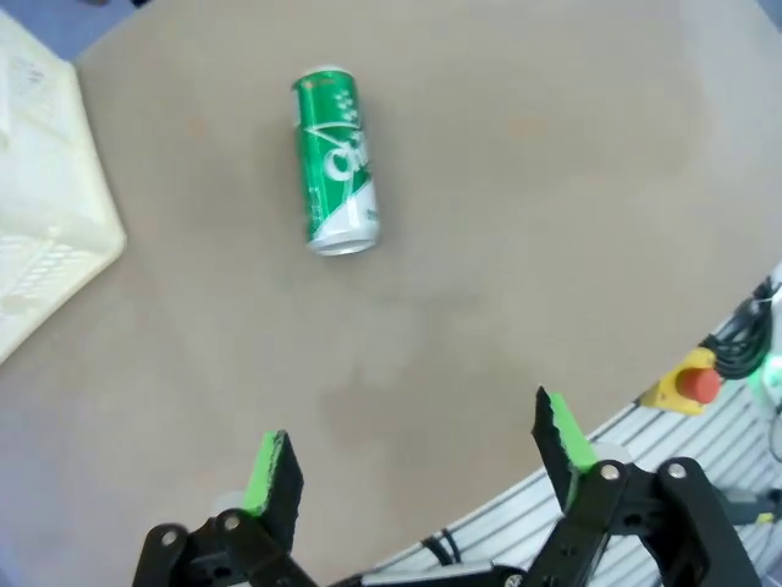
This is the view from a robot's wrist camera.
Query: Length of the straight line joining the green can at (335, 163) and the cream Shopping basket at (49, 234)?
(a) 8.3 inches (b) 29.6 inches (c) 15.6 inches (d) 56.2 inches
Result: (a)
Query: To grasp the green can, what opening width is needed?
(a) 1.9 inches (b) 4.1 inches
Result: (a)
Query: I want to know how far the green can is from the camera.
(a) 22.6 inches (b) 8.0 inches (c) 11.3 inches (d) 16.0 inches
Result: (c)
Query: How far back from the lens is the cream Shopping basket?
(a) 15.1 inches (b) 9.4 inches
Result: (b)
